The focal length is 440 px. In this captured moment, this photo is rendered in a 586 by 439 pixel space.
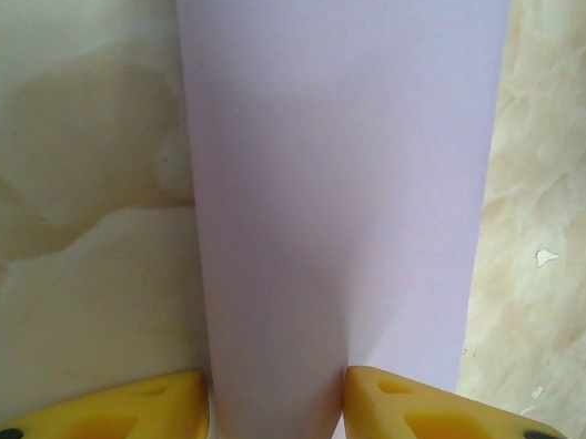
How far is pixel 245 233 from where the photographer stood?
78mm

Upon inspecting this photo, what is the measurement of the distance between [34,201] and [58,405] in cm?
3.5

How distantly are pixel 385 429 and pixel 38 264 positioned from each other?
0.195ft

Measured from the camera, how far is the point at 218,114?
0.232 feet

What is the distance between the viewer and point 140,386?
78 mm

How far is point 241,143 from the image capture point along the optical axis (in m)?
0.073

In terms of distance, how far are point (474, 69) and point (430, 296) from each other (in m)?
0.058

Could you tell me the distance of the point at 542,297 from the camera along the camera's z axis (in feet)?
0.564

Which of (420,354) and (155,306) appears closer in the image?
(155,306)

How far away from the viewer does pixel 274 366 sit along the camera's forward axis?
0.085 meters

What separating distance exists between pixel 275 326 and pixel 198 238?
0.023 m

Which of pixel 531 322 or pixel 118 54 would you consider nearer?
pixel 118 54

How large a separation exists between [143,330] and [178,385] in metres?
0.012

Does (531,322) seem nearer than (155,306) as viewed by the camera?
No

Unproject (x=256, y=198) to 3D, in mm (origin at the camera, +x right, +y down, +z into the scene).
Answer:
(-6, -4, 77)

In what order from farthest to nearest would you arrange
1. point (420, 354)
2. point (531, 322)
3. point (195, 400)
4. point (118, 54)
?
point (531, 322) → point (420, 354) → point (195, 400) → point (118, 54)

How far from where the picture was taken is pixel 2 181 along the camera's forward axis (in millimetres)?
60

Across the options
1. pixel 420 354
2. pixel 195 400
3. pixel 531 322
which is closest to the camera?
pixel 195 400

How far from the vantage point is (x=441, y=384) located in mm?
141

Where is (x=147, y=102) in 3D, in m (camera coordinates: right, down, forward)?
(-0.023, -0.019, 0.069)

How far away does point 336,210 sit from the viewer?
0.089 meters

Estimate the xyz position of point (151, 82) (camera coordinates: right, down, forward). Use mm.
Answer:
(-23, -22, 69)

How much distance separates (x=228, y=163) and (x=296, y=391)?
0.160 ft
